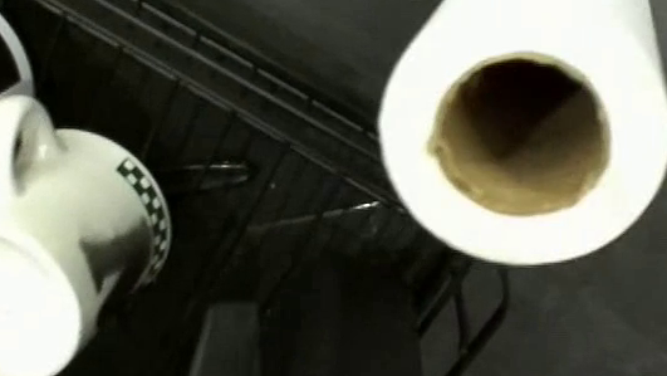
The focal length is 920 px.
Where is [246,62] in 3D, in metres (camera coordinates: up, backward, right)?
(0.052, -0.385, -0.036)

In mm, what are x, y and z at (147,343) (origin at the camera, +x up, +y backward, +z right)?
(-78, -460, -93)

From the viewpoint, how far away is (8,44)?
38.4cm

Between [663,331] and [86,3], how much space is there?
0.306 metres

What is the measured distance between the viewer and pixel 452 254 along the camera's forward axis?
387 millimetres

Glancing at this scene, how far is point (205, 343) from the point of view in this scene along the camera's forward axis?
5.37 inches

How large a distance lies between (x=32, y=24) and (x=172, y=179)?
0.091 metres

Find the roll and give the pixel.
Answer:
(585,13)

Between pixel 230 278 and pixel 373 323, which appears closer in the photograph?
pixel 373 323

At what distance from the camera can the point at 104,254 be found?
0.360 m

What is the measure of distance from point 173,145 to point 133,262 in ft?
0.212

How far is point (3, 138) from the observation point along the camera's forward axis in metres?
0.350

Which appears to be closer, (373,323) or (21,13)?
(373,323)

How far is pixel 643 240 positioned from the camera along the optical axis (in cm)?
43.2

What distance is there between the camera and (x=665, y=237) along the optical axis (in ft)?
1.410

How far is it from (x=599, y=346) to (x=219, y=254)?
194 millimetres

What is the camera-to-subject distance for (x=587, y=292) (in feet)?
1.466
